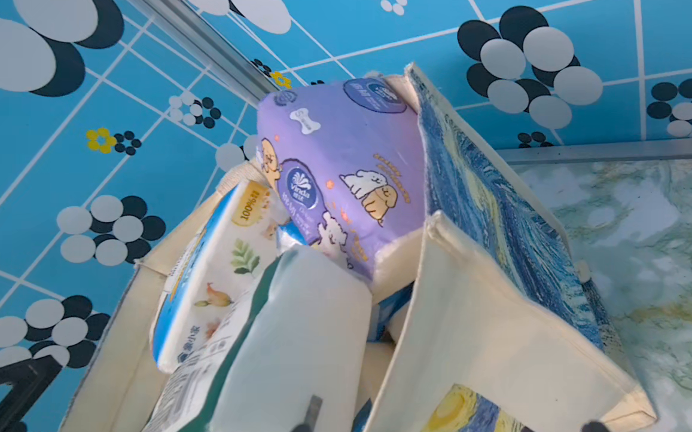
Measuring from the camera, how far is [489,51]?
0.445 m

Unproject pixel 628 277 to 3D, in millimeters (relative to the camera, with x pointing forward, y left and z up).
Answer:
(342, -276, -57)

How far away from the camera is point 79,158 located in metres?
0.640

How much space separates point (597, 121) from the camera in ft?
1.441

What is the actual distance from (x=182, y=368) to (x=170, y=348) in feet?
0.136

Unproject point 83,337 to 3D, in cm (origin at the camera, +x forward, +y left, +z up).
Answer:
(65.9, 35.4, -16.0)

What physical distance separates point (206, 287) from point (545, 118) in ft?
1.404

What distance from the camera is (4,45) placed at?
0.589 m

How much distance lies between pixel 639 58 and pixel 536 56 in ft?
0.346

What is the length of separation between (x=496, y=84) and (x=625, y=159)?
0.177 metres

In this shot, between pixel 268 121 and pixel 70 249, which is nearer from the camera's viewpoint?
pixel 268 121

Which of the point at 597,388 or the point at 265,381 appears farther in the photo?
the point at 597,388

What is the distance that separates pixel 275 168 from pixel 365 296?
3.90 inches

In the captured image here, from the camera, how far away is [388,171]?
22.6 cm

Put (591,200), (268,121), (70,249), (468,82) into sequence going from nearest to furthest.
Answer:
(268,121) < (591,200) < (468,82) < (70,249)

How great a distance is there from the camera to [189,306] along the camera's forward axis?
29.4cm

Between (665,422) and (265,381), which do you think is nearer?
(265,381)

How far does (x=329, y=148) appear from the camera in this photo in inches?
9.33

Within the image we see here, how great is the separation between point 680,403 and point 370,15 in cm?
49.3

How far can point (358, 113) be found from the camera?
25.3 cm

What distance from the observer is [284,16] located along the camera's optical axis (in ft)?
1.903

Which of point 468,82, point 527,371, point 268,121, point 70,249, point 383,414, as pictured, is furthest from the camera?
point 70,249

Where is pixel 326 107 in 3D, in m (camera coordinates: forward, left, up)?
(0.256, 0.009, 0.063)
